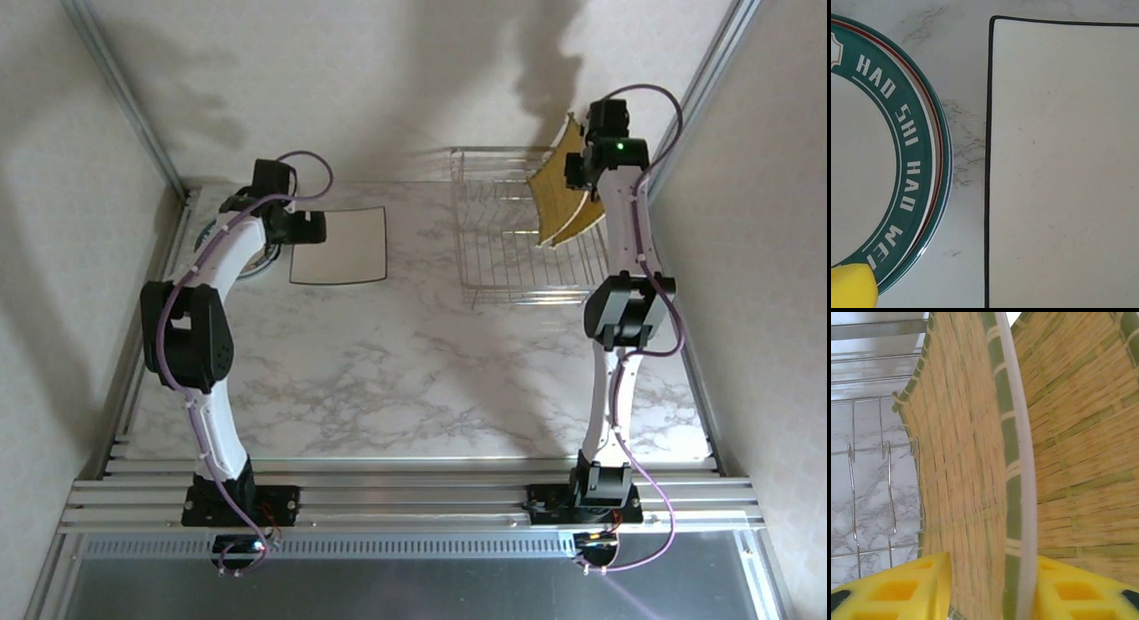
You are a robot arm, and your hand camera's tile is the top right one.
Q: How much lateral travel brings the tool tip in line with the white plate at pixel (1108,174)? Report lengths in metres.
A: Roughly 0.055 metres right.
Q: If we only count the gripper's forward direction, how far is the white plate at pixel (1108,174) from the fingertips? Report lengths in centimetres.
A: Something like 13.2 centimetres.
